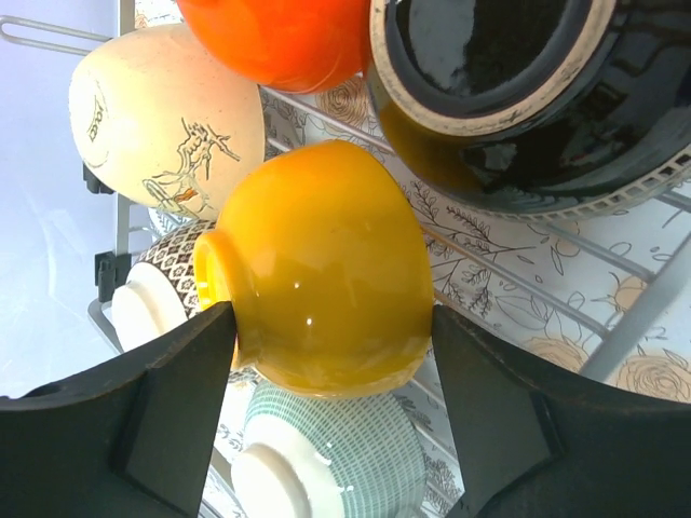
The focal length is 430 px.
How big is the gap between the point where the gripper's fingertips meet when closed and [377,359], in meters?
0.02

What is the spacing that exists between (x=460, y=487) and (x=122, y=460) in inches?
9.32

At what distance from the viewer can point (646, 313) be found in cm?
11.4

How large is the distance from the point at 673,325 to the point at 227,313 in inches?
6.76

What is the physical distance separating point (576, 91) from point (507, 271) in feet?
0.43

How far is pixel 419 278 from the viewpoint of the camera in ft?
0.45

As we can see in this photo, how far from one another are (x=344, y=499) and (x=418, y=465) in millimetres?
38

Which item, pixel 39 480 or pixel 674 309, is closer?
pixel 39 480

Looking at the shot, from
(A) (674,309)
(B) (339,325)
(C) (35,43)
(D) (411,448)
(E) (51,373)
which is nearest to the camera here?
(B) (339,325)

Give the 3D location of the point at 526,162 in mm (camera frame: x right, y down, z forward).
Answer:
(44, -23, 97)

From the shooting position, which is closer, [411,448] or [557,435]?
[557,435]

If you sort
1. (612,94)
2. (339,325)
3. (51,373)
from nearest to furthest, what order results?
(612,94), (339,325), (51,373)

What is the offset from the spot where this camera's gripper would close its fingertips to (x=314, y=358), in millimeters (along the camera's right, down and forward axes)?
(-6, 12, -16)

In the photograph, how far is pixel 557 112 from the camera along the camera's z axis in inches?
3.33

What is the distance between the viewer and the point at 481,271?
21.2 centimetres

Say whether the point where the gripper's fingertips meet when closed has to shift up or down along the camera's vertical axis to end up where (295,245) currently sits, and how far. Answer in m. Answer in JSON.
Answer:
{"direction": "up", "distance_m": 0.023}

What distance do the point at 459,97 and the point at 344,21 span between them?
80mm

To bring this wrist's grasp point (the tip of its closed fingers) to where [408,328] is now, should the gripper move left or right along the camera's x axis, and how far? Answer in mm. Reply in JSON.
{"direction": "right", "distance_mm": 25}

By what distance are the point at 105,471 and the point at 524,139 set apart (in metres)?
0.10

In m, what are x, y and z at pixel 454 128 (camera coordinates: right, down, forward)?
(0.027, -0.031, 0.097)

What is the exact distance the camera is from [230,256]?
0.14 meters

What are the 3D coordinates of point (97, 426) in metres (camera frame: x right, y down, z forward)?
(-0.038, 0.026, 0.066)

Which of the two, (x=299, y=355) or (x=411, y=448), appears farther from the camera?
(x=411, y=448)

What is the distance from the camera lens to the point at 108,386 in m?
0.08

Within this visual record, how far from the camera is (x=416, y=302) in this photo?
13.7 centimetres

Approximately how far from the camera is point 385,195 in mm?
142

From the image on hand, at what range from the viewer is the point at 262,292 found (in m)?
0.13
